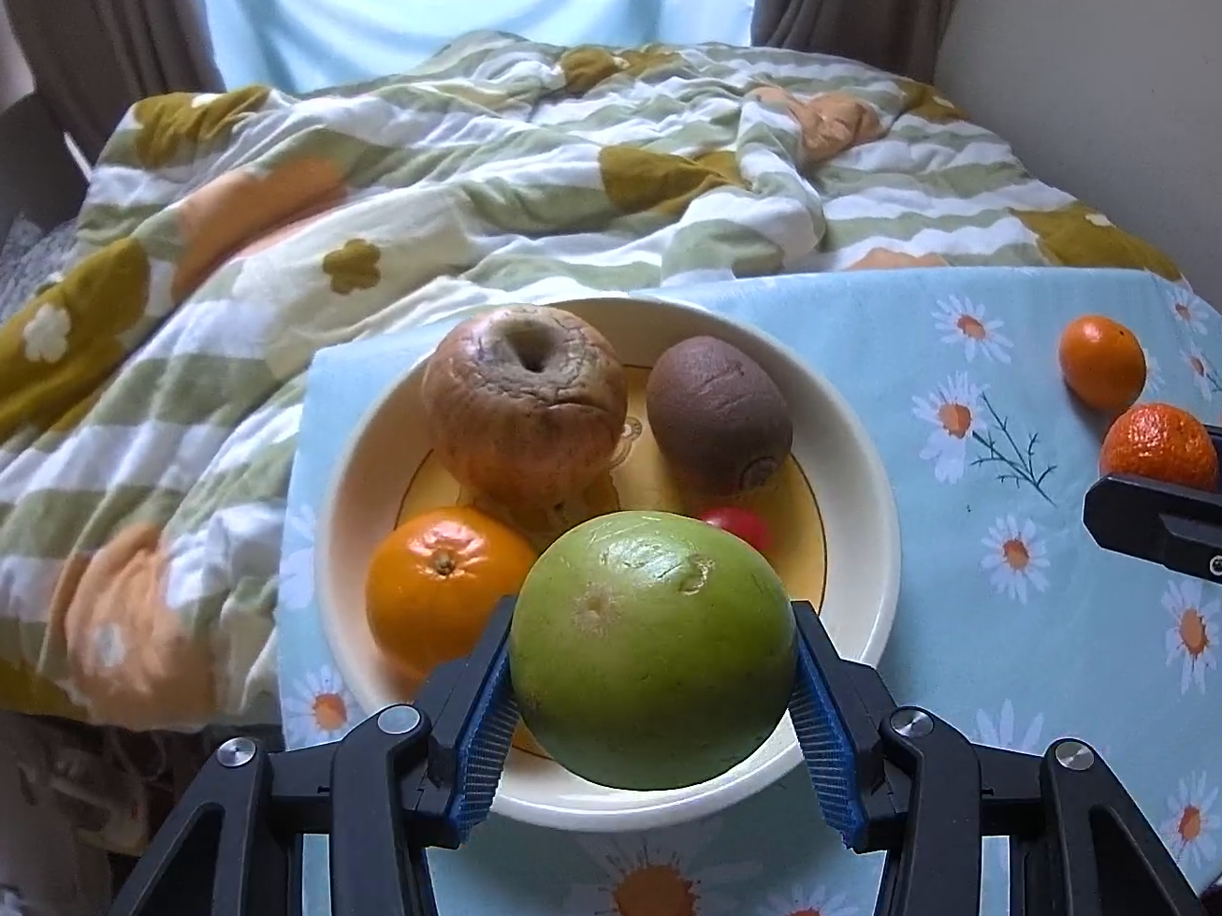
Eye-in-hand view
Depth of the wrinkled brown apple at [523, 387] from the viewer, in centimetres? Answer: Approx. 16.8 cm
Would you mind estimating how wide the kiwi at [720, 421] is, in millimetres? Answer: Approx. 48 mm
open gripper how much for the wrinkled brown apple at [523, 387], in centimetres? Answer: Approx. 6.4 cm
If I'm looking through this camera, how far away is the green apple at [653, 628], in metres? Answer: Approx. 0.081 m
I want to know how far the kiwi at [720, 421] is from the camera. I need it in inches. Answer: Approx. 7.7 in
